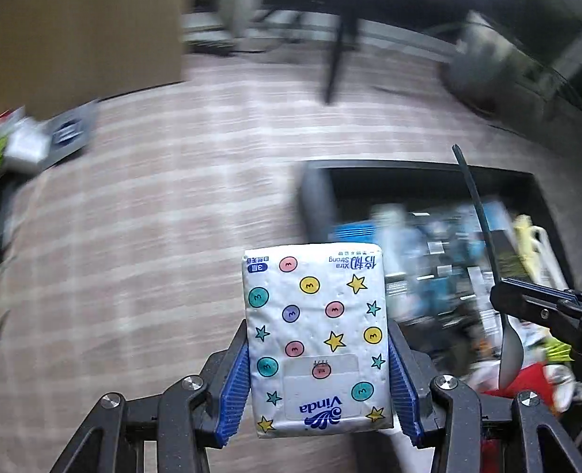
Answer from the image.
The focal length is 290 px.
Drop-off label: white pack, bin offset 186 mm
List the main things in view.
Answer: Gripper fingers, patterned white pack, dark bin of items, checked cloth
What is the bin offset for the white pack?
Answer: The bin offset for the white pack is 186 mm.
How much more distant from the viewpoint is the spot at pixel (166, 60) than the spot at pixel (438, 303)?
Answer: ~6.3 cm
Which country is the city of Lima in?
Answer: Peru
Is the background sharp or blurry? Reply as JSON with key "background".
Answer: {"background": "blurry"}
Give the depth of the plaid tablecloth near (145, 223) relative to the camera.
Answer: ~22.0 cm
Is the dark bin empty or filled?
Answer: Filled with items
